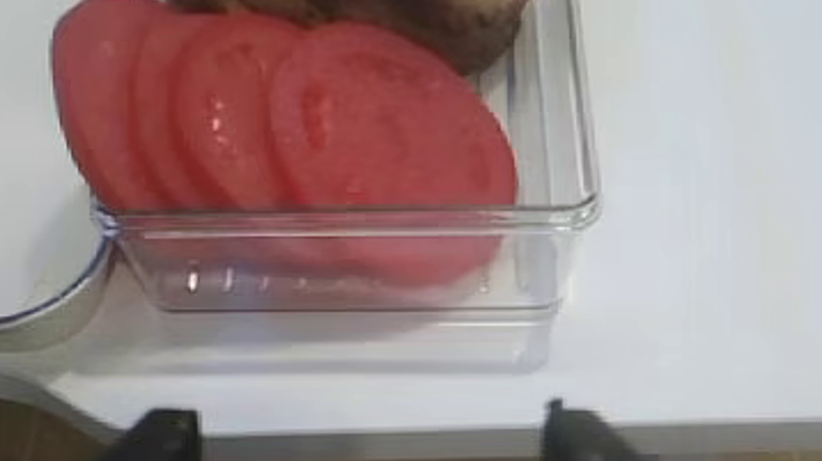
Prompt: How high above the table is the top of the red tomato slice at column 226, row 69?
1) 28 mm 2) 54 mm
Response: 2

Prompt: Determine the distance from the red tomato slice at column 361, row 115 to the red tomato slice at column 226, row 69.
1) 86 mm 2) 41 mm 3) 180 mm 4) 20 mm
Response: 2

